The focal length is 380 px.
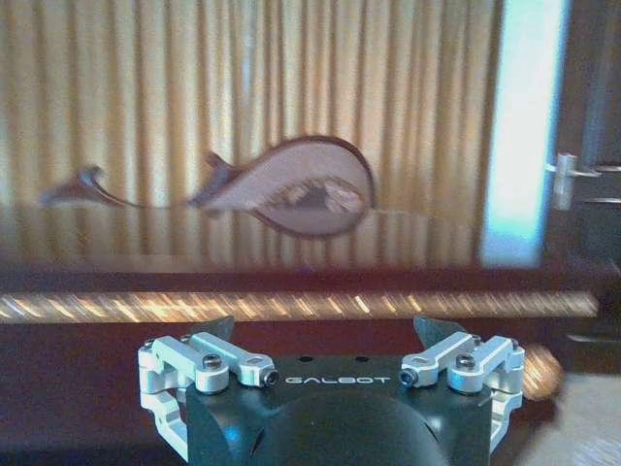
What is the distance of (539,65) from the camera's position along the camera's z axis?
177.1 centimetres

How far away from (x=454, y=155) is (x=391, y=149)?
1.475 ft

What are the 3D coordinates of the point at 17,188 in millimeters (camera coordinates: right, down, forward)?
(-1712, -278, 2232)

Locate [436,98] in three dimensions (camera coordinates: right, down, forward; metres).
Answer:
(0.849, -0.896, 2.470)

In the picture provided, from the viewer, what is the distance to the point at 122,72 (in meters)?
2.190

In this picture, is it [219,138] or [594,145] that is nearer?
[594,145]

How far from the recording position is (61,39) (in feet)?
6.982

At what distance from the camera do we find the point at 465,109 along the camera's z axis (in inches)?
99.35

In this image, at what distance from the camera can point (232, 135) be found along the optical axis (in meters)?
2.307

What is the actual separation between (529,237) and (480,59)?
1.344 metres

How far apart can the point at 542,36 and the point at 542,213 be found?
82.3 cm

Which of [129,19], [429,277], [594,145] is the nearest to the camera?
[429,277]

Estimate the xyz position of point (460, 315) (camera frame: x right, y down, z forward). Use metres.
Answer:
(0.127, 0.065, 0.311)

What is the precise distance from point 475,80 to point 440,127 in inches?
15.21

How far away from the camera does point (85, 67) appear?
2.164m

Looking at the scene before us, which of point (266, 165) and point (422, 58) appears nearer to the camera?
point (266, 165)

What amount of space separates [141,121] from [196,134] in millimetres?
326

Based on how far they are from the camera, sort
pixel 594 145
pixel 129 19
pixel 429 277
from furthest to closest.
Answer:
pixel 129 19, pixel 594 145, pixel 429 277

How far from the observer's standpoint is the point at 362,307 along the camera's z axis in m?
0.305

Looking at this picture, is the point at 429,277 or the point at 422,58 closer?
the point at 429,277

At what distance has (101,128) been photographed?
7.295 ft

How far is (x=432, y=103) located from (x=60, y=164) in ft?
7.657

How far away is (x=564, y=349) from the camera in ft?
1.083
